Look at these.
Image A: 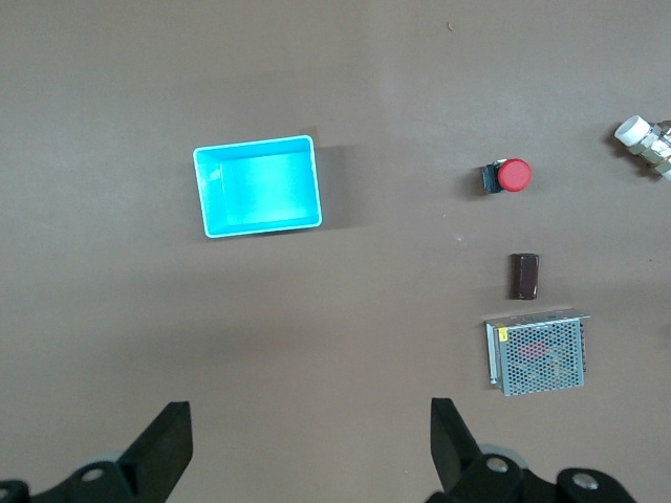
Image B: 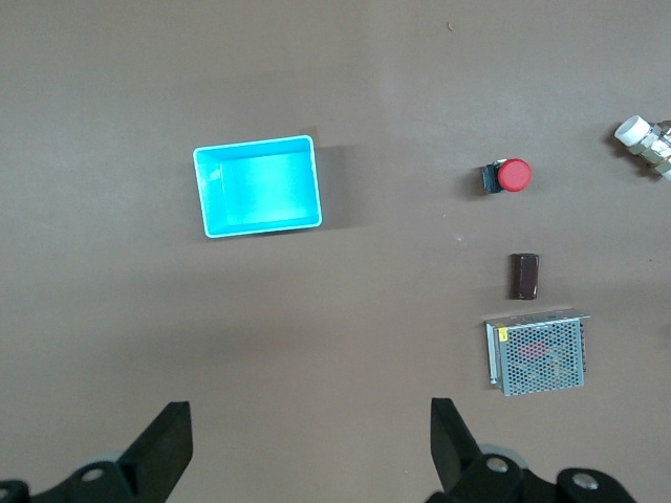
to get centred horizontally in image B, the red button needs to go left.
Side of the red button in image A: right.
